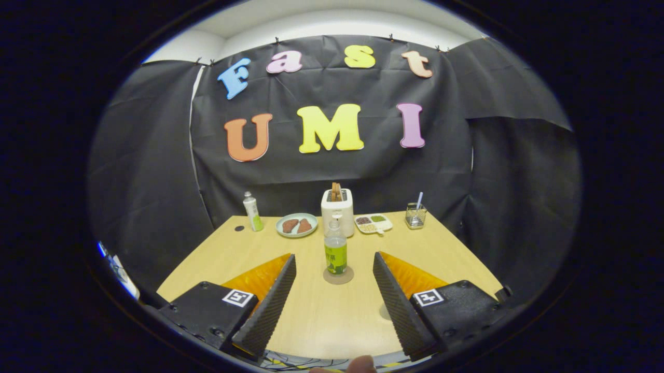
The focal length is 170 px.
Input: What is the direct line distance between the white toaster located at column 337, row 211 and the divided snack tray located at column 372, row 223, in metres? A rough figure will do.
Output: ~0.20 metres
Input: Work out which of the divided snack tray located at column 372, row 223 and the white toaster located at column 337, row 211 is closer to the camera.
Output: The white toaster
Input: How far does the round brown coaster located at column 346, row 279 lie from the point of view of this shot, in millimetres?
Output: ~409 millimetres
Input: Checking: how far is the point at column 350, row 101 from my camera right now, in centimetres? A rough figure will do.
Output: ~77 centimetres
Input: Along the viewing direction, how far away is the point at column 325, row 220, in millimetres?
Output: ~610 millimetres
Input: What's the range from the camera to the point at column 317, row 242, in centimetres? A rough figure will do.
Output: ~62 centimetres
